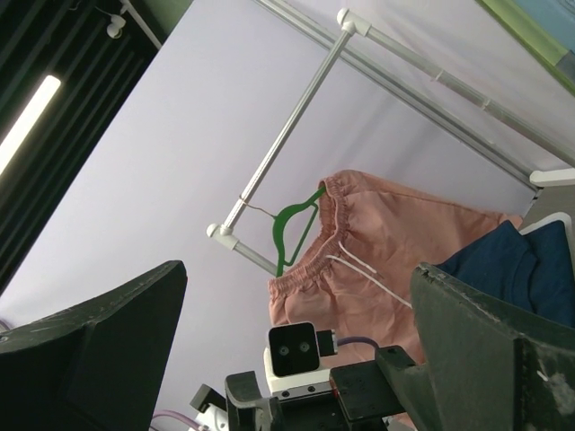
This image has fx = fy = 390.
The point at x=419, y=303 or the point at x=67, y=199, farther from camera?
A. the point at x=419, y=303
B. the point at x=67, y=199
B. the point at x=67, y=199
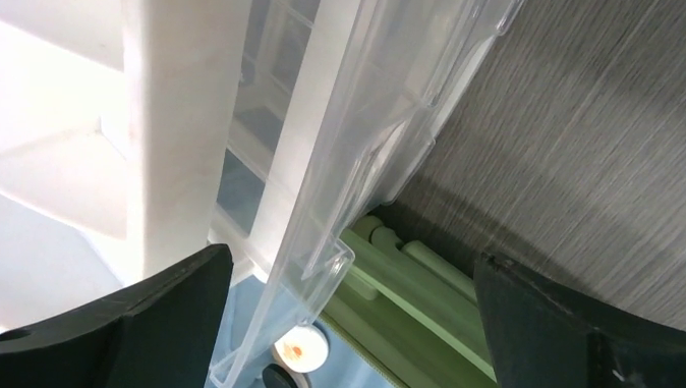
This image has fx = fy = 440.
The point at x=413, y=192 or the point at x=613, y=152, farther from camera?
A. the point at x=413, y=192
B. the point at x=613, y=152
A. the point at x=413, y=192
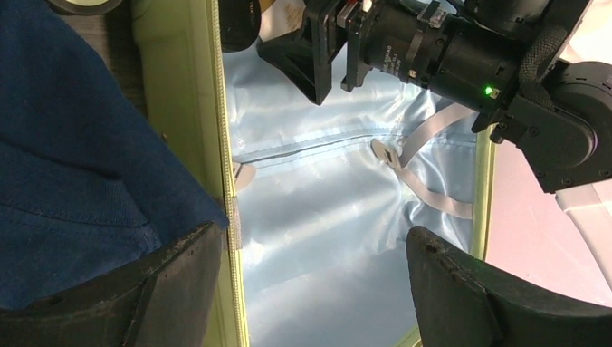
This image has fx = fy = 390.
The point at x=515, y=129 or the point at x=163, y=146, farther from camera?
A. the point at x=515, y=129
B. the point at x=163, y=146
A. the point at x=515, y=129
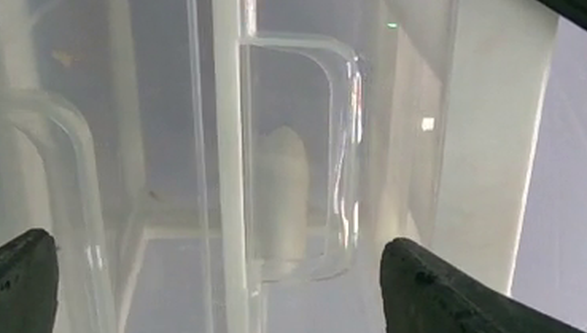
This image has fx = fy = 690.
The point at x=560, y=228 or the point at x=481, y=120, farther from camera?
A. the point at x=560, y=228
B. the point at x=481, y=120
A. the point at x=560, y=228
